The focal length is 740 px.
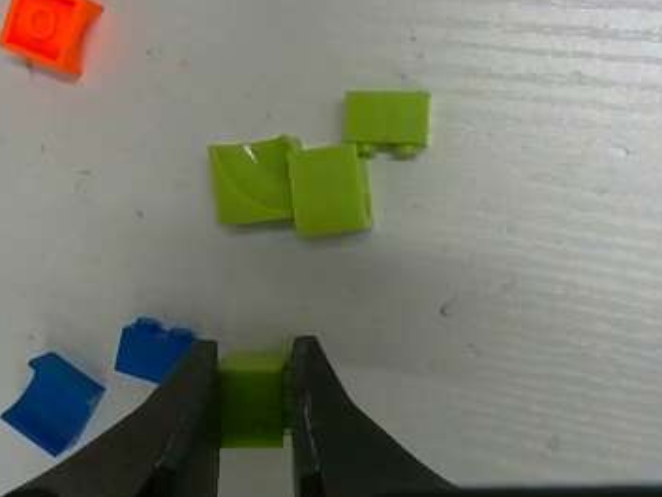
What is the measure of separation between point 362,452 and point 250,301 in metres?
0.073

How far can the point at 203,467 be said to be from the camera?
10.1cm

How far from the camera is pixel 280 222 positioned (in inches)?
6.03

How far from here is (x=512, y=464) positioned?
149 millimetres

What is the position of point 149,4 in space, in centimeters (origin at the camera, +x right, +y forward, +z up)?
(-3.8, 15.4, 5.1)

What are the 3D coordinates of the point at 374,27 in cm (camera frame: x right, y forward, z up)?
(0.8, 14.7, 4.4)

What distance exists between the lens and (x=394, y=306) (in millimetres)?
151

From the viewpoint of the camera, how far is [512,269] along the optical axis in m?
0.146

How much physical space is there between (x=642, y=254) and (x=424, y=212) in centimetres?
4.1

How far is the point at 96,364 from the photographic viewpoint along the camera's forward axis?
0.532ft

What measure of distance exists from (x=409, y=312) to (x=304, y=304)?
0.022 metres

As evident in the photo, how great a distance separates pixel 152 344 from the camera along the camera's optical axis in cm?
15.2

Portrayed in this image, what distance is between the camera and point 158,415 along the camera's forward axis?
0.326ft

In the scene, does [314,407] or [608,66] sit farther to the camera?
[608,66]

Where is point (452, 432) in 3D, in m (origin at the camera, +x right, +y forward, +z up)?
(0.024, 0.150, -0.037)

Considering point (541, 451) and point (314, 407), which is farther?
point (541, 451)

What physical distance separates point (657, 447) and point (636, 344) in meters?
0.020

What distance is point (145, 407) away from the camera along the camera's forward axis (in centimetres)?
10.4

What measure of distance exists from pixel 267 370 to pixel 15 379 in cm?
6.9

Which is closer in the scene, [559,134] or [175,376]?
[175,376]

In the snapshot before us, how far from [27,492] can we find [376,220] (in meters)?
0.091
